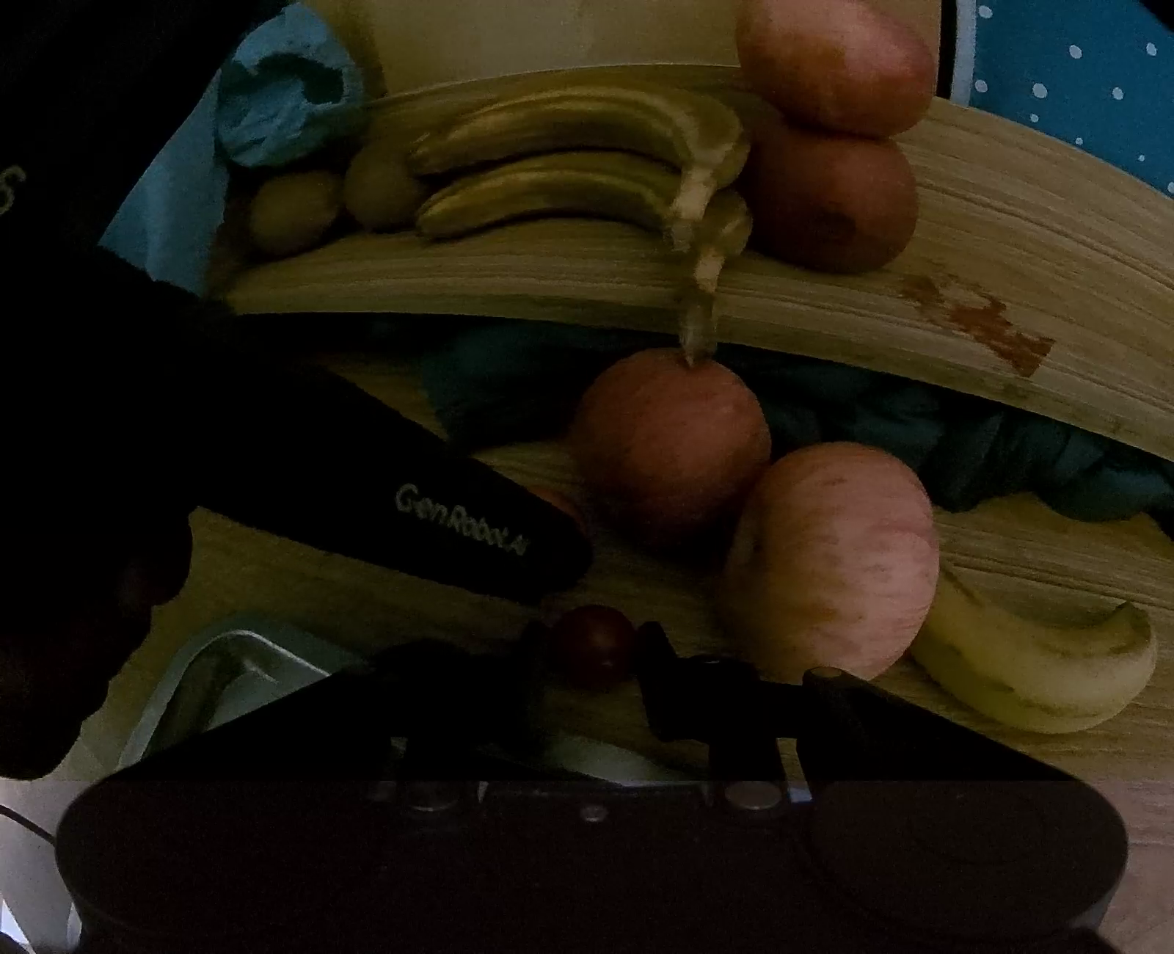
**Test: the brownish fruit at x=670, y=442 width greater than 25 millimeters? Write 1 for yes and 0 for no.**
1

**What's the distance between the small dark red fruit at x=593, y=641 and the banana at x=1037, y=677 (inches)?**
5.2 inches

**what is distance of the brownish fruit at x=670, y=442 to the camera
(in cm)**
Around 14.6 centimeters.

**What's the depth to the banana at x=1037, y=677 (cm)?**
11.4 centimeters.

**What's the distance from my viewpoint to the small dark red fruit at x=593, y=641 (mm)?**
The camera is 148 millimeters from the small dark red fruit at x=593, y=641.

